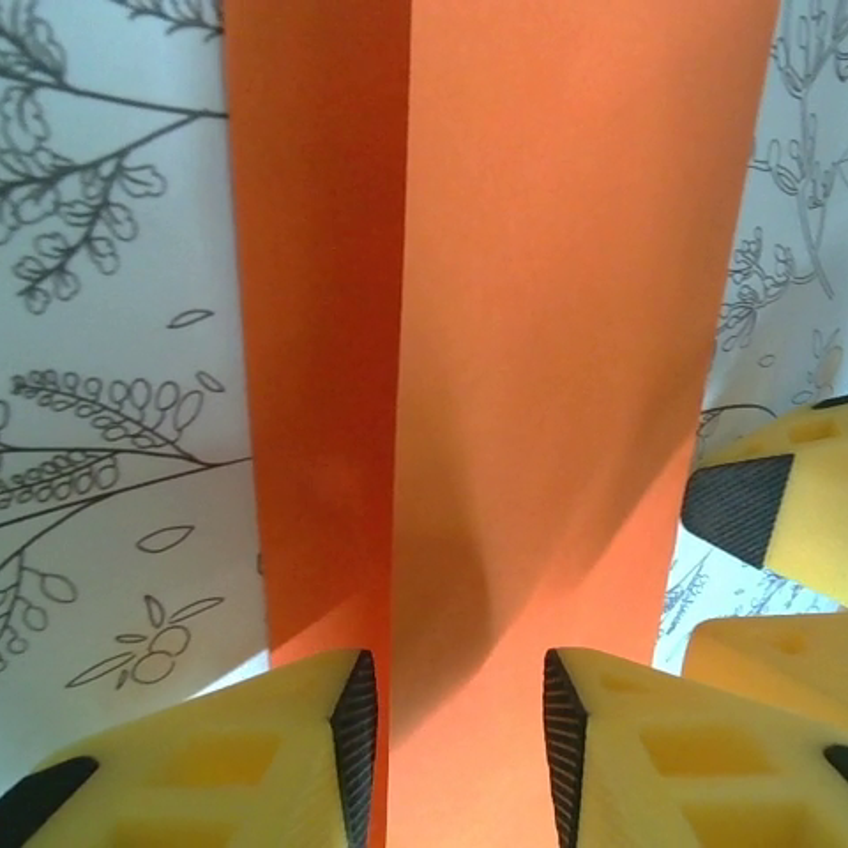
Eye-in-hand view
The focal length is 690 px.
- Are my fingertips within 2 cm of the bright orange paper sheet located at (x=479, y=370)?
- no
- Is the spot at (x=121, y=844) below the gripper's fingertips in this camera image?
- yes
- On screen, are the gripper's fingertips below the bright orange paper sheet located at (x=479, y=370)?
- yes
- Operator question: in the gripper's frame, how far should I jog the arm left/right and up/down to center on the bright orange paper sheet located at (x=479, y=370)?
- right: 0.2 cm and up: 3.8 cm
